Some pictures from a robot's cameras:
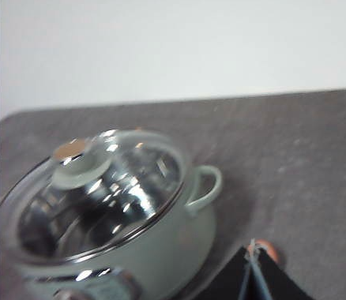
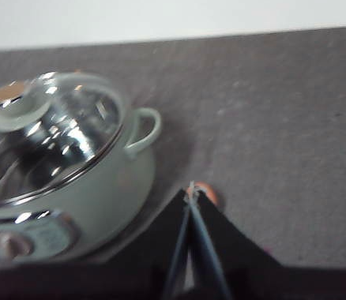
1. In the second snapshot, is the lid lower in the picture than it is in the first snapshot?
no
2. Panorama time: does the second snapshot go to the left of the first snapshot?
no
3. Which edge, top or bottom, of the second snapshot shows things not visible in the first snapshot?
bottom
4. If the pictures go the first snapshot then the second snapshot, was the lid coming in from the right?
yes
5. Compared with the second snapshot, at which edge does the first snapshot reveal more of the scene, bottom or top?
top
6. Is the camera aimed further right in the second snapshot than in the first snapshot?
yes
